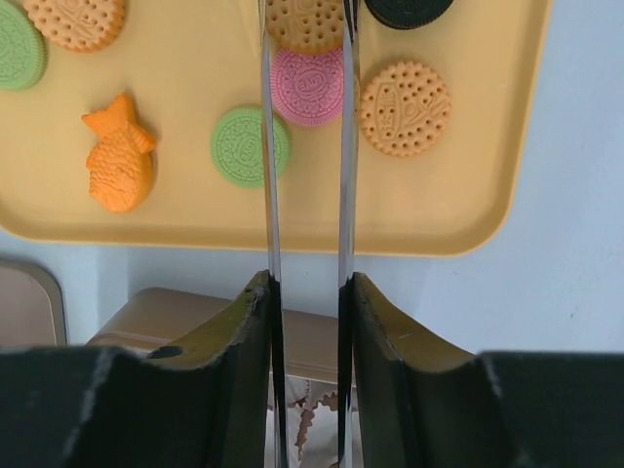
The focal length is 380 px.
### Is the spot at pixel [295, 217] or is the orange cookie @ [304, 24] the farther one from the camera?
the spot at pixel [295, 217]

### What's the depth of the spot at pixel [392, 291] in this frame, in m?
0.242 metres

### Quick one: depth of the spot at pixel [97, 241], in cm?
22.6 centimetres

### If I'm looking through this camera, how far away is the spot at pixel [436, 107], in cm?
19.4 centimetres

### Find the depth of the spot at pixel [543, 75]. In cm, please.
19.8 centimetres

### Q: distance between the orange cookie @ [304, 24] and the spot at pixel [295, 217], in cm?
10.1 centimetres

